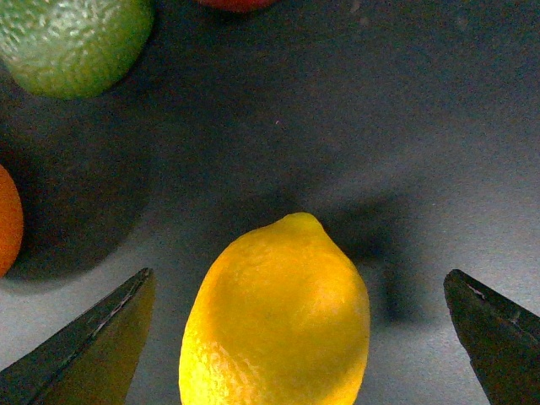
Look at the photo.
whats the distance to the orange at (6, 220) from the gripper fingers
15.4cm.
